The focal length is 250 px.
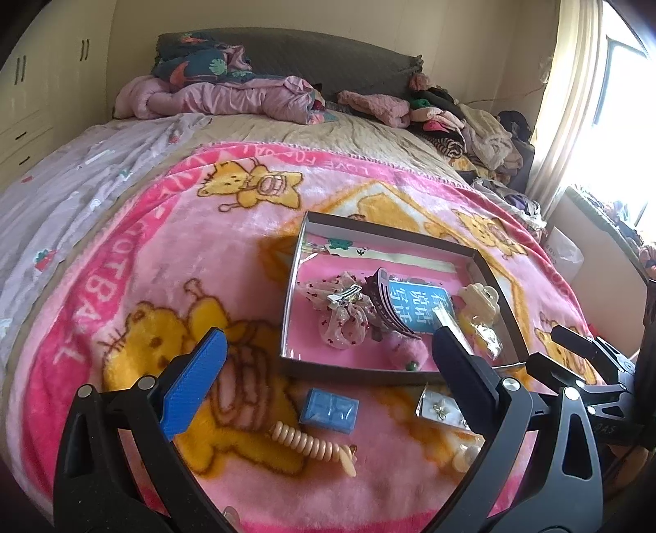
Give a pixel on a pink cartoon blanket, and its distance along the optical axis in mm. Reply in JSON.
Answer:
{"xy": [164, 254], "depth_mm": 283}

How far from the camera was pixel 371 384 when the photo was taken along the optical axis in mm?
219

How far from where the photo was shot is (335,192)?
504 mm

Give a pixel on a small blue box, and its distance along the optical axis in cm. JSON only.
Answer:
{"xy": [328, 411], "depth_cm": 17.9}

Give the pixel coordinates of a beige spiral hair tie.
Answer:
(314, 446)

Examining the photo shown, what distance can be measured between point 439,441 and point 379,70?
6.994 ft

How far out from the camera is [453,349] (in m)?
0.09

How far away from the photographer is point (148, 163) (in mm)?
491

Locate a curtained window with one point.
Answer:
[583,115]

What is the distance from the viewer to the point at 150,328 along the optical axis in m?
0.21

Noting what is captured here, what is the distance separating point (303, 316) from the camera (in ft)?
0.88

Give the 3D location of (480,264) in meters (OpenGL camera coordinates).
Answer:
(0.260, 0.003, -0.377)

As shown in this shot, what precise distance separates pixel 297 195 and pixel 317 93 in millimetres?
1549

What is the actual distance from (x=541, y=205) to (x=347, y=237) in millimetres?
1766

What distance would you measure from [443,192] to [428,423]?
26.05 inches

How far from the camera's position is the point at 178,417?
6.1 centimetres

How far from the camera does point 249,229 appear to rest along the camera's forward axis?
1.184ft

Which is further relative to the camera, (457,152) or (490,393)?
(457,152)

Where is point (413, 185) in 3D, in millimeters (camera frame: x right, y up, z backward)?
(235, 222, -646)

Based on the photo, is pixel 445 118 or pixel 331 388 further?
pixel 445 118

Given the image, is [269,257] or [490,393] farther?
[269,257]

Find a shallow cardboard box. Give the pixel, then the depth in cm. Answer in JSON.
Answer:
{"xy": [392, 374], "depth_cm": 20.2}

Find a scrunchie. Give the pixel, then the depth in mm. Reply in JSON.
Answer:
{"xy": [345, 312], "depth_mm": 250}
